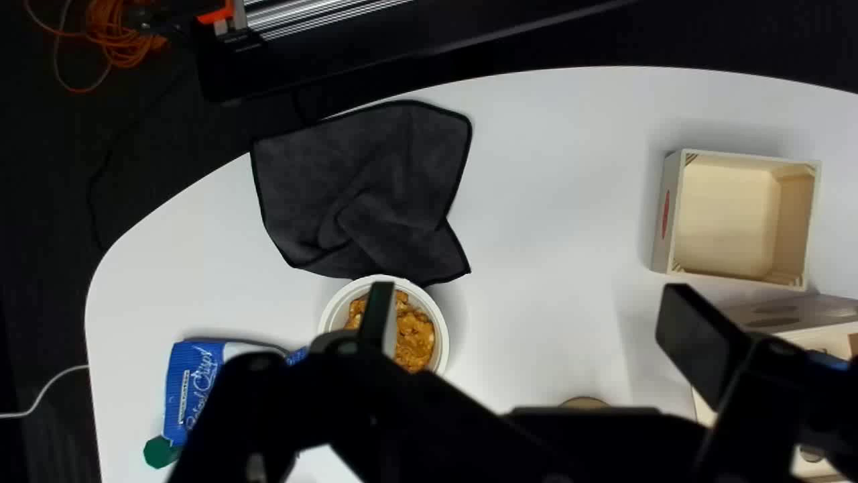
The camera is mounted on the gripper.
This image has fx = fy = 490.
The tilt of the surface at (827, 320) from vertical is 3 degrees.
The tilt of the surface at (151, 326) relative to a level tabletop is 0 degrees.
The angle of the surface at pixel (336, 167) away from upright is 85 degrees.
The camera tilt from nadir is 9 degrees.
